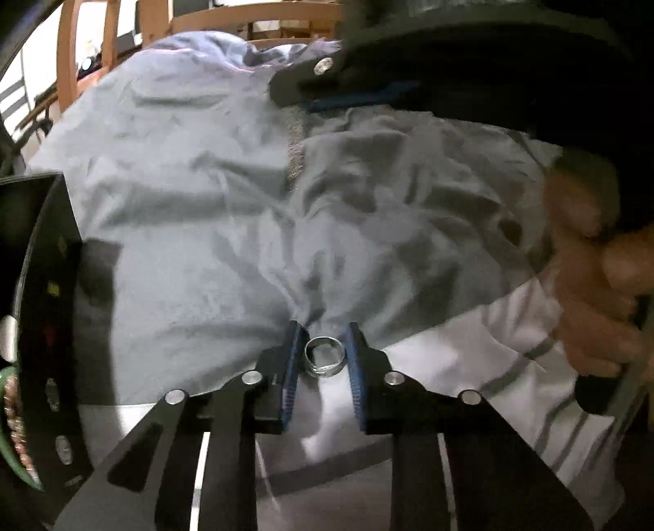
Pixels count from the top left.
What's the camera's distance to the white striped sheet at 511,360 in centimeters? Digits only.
11.5
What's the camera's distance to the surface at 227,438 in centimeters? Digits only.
5.1
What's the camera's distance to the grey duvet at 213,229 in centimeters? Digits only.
13.5
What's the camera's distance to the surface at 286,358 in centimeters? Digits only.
9.0
